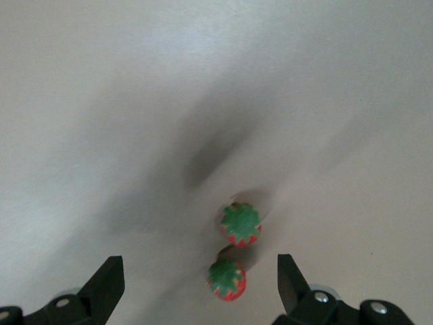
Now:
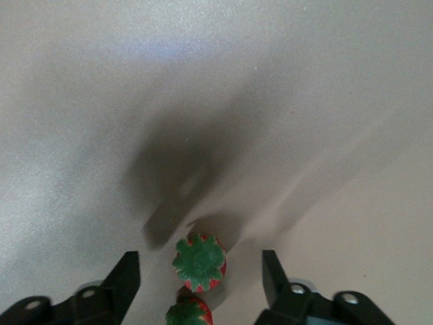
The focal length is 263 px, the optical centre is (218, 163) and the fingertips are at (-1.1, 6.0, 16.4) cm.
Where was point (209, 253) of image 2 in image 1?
[249, 215]
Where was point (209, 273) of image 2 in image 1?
[249, 230]
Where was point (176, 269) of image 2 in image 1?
[224, 225]
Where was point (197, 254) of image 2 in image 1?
[241, 215]
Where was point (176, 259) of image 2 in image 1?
[224, 219]
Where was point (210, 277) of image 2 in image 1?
[250, 233]
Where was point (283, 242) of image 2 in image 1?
[306, 216]
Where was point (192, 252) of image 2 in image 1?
[236, 214]
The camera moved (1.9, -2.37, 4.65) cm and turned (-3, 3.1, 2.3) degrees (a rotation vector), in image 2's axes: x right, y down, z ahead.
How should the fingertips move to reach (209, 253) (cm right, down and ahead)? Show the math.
Same point in image 1: (249, 215)
Lens distortion: small
With the camera's turn undone = (249, 215) rotated by (3, -3.1, -2.3) degrees = (236, 200)
Shift in y = 200 - 253 = -53 px
Pixels from centre = 200 - 163 = 37 px
Depth = (focal length * move down - pixels from centre * move ahead) / shift = (263 * (-2.37) - 37 * 4.65) / (-53) = (-623.31 - 172.05) / (-53) = -795.36 / (-53) = 15.0 cm
Right of the camera = (x - centre x) * depth / focal length = (209 - 218) * 15.0 / 263 = -0.5 cm
Down from the camera = (y - centre y) * depth / focal length = (253 - 163) * 15.0 / 263 = 5.1 cm
From the fingertips = (right, down, depth) - fingertips = (-0.5, 5.1, 15.0) - (-1.1, 6.0, 16.4) = (0.6, -0.9, -1.4) cm
Would the fingertips close on that exact spot? yes
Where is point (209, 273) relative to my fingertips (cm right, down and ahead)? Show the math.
Same point in image 1: (249, 230)
Lens distortion: small
With the camera's turn undone = (249, 230) rotated by (3, -3.1, -2.3) degrees = (237, 214)
Shift in y = 214 - 273 = -59 px
Pixels from centre = 214 - 163 = 51 px
Depth = (focal length * move down - pixels from centre * move ahead) / shift = (263 * (-2.37) - 51 * 4.65) / (-59) = (-623.31 - 237.15) / (-59) = -860.46 / (-59) = 14.6 cm
Right of the camera = (x - centre x) * depth / focal length = (209 - 218) * 14.6 / 263 = -0.5 cm
Down from the camera = (y - centre y) * depth / focal length = (273 - 163) * 14.6 / 263 = 6.1 cm
From the fingertips = (right, down, depth) - fingertips = (-0.5, 6.1, 14.6) - (-1.1, 6.0, 16.4) = (0.6, 0.1, -1.8) cm
Would the fingertips close on that exact spot? yes
